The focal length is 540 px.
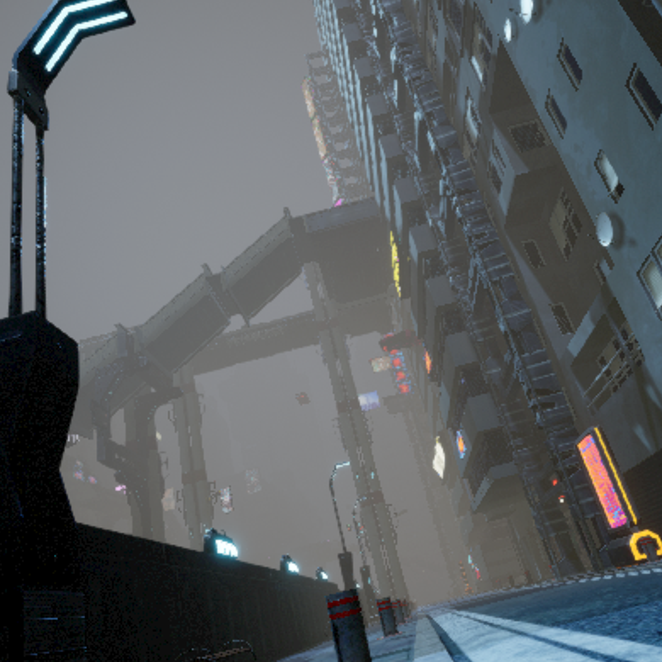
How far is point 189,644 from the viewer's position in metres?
7.05

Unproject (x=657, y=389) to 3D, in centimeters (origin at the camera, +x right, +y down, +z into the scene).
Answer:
(811, 150, 1301)

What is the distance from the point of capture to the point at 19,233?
188 inches

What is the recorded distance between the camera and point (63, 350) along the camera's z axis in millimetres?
4459

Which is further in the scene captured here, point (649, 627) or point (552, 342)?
point (552, 342)

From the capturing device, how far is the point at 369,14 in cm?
3228

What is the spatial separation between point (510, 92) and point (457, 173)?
3.34 meters

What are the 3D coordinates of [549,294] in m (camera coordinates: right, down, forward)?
(8.28, -1.27, 20.42)

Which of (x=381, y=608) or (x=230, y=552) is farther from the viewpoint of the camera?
(x=230, y=552)

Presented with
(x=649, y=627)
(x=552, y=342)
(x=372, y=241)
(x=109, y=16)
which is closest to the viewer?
(x=649, y=627)

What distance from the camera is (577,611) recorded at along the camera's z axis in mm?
4702

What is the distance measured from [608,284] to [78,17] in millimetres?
13138

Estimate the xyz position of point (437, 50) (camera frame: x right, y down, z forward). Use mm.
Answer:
(4867, -12475, 25822)

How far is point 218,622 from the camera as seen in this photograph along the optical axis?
27.1 ft

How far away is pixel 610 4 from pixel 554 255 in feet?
34.1

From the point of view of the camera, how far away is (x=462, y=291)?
23.3 m

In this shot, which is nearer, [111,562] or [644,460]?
[111,562]

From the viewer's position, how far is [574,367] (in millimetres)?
18271

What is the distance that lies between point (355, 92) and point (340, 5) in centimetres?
464

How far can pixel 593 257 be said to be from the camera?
1817 centimetres

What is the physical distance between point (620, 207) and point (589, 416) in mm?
7430

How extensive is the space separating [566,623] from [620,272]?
11.8 meters

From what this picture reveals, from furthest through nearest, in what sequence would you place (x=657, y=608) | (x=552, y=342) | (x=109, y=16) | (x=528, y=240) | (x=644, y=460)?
1. (x=528, y=240)
2. (x=552, y=342)
3. (x=644, y=460)
4. (x=109, y=16)
5. (x=657, y=608)
